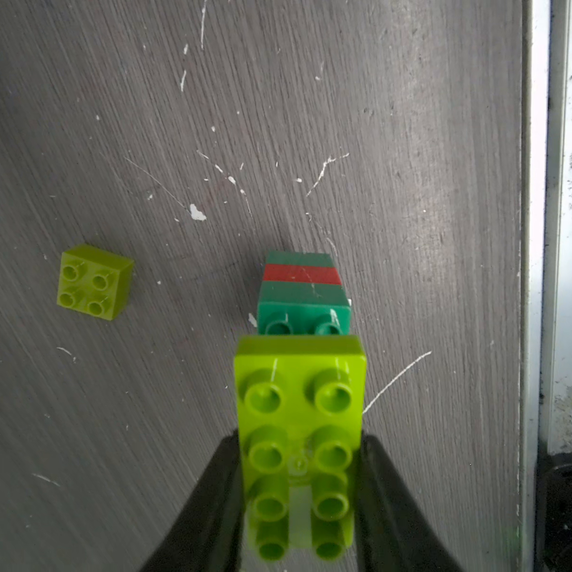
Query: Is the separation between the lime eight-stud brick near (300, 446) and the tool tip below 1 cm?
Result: no
